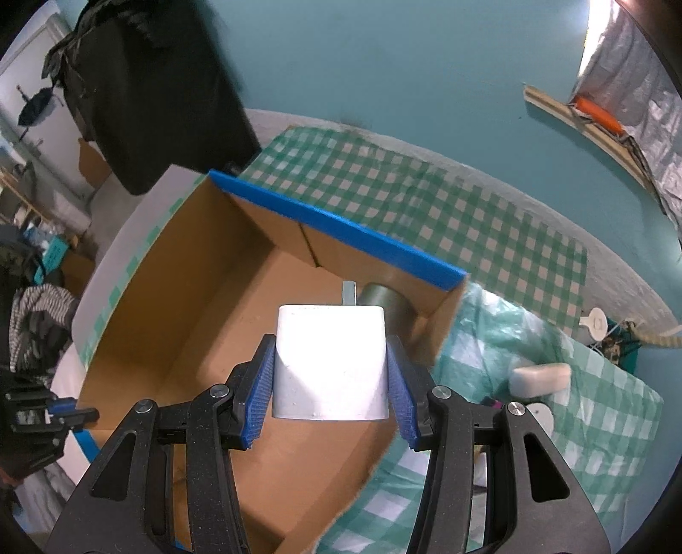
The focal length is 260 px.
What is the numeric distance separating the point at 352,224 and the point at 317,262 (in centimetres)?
11.3

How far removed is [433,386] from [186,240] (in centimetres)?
22.8

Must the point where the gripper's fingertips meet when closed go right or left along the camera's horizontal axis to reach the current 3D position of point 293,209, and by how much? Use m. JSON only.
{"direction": "left", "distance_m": 0.027}

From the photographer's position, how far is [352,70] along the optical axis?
1.852 ft

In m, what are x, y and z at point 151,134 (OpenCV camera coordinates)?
(-0.635, -0.506, 0.675)

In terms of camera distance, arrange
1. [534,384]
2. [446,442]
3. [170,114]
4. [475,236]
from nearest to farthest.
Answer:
[446,442], [534,384], [475,236], [170,114]

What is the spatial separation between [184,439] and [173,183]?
0.448 m

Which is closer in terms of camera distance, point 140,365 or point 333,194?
point 140,365

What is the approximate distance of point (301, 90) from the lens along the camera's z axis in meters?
0.720

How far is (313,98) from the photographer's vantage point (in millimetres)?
738

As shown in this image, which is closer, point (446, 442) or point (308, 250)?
point (446, 442)

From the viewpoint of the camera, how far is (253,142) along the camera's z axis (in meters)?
1.103

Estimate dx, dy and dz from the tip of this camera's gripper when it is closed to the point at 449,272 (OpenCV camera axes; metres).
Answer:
(0.068, -0.038, 0.011)

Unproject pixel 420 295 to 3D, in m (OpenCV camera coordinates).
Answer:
(0.068, 0.015, 0.190)

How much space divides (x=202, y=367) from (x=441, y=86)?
73.1 cm

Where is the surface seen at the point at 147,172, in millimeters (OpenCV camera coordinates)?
(-694, -392, 767)

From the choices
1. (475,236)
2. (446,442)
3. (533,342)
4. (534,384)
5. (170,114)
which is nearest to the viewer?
(446,442)

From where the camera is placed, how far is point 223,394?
0.075 meters

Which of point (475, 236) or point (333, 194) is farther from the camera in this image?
point (333, 194)

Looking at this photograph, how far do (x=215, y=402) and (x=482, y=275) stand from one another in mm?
662

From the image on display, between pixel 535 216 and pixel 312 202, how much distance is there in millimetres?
679

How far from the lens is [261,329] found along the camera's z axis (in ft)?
0.847

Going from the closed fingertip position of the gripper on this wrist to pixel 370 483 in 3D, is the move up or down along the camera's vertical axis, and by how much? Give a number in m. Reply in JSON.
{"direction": "down", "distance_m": 0.154}

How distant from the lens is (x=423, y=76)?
475 mm

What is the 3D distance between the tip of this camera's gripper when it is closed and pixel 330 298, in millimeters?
131

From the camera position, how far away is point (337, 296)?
0.852 ft

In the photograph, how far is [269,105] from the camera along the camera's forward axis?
0.867 meters
